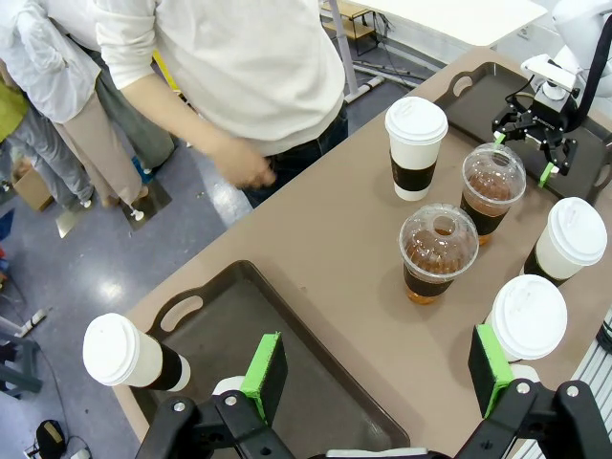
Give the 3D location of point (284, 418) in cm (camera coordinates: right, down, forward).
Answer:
(-3.0, 25.6, 43.8)

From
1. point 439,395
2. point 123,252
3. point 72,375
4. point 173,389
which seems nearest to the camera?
point 439,395

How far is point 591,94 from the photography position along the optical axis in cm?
36.2

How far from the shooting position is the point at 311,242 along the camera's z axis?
1.882 ft

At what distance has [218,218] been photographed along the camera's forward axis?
177.6 centimetres

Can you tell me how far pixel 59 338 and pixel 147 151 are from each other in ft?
4.085

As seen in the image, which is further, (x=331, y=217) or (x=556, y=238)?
(x=331, y=217)

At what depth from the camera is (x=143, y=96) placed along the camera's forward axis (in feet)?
1.722

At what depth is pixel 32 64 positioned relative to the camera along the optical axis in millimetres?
1010

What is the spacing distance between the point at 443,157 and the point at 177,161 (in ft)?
6.093

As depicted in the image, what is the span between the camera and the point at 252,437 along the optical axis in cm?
7.9

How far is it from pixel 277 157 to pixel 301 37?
0.903 feet

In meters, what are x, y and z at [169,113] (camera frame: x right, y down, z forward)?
(-0.234, -0.209, 0.541)

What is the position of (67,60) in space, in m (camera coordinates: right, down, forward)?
(-1.054, -0.769, 1.133)

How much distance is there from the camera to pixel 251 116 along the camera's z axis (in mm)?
619

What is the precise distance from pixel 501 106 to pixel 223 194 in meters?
1.493

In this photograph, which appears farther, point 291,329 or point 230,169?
point 230,169

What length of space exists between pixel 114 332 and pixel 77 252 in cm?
195.6

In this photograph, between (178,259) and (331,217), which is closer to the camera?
(331,217)

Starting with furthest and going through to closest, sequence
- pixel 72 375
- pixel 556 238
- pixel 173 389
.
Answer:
pixel 72 375, pixel 173 389, pixel 556 238

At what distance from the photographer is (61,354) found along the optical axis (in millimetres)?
1526

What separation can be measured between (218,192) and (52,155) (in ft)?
3.696

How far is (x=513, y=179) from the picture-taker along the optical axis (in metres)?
0.375
